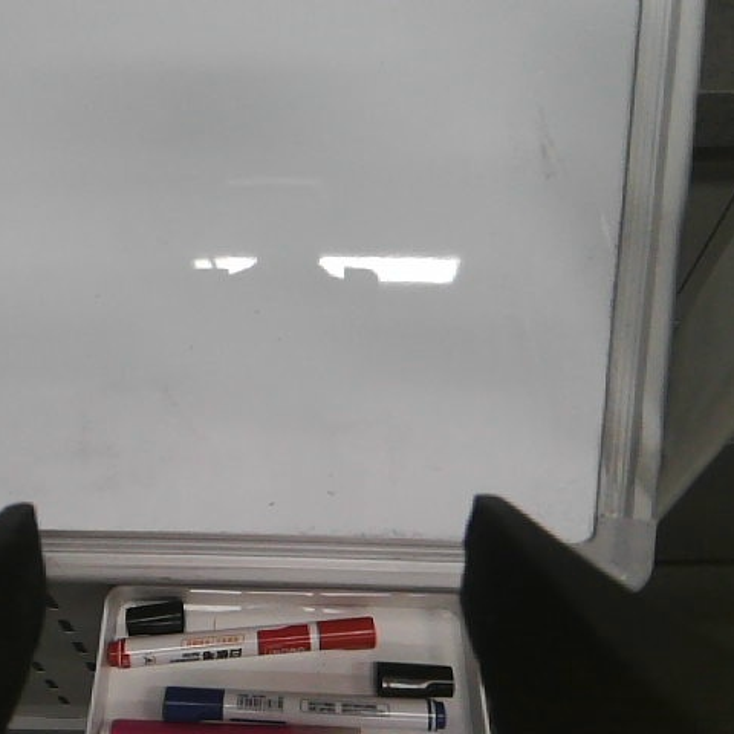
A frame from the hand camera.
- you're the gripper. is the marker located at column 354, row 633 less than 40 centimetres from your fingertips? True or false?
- True
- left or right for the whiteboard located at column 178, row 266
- Left
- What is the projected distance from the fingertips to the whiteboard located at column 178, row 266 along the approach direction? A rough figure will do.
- Roughly 16 centimetres
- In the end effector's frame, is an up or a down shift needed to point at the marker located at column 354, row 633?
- Down
